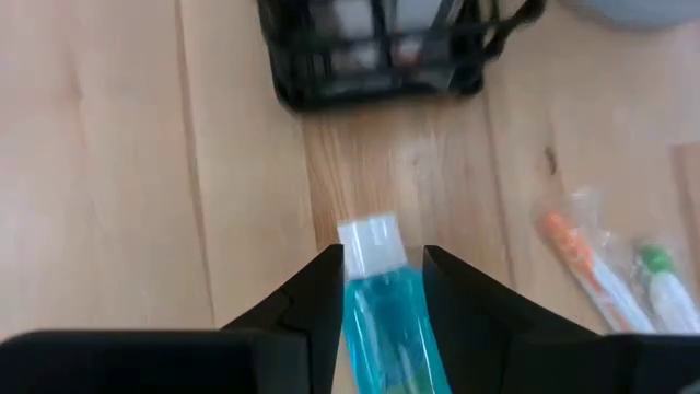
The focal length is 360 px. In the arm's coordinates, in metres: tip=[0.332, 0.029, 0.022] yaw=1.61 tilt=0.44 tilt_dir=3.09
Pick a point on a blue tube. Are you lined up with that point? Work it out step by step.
Blue tube: at (385, 319)
Going straight down, the gripper lands at: (374, 251)
Offset right in the image ≈ 0.004 m
Offset up in the image ≈ -0.026 m
Image right, in the arm's axes = (cos(yaw), sin(yaw)) = (cos(1.61), sin(1.61)) = (-0.039, 0.999)
Image up, in the arm's axes = (-sin(yaw), cos(yaw)) = (-0.999, -0.039)
Move = offset right * image right + offset up * image up = 0.004 * (-0.039, 0.999) + (-0.026) * (-0.999, -0.039) = (0.026, 0.005) m
New position = tip + move = (0.332, 0.029) + (0.026, 0.005) = (0.358, 0.034) m
Distance to move = sqrt(0.026^2 + 0.005^2) = 0.026 m
Lined up (within 0.02 m)? 0.026 >= 0.02, so no
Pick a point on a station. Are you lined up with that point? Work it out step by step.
Station: at (372, 55)
Going straight down, the gripper lands at: (374, 251)
Offset right in the image ≈ -0.002 m
Offset up in the image ≈ 0.069 m
Image right, in the arm's axes = (cos(yaw), sin(yaw)) = (cos(1.61), sin(1.61)) = (-0.039, 0.999)
Image up, in the arm's axes = (-sin(yaw), cos(yaw)) = (-0.999, -0.039)
Move = offset right * image right + offset up * image up = -0.002 * (-0.039, 0.999) + 0.069 * (-0.999, -0.039) = (-0.069, -0.005) m
New position = tip + move = (0.332, 0.029) + (-0.069, -0.005) = (0.263, 0.024) m
Distance to move = sqrt((-0.069)^2 + (-0.005)^2) = 0.069 m
Lined up (within 0.02 m)? 0.069 >= 0.02, so no
